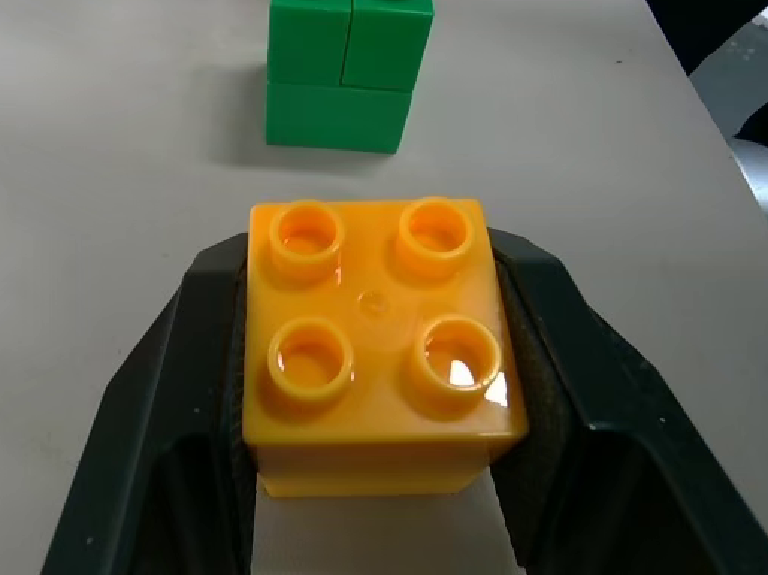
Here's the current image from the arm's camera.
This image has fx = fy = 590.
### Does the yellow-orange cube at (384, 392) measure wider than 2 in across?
No

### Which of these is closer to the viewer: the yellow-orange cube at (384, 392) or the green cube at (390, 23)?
The yellow-orange cube

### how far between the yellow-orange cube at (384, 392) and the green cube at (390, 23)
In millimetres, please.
Approximately 70 mm

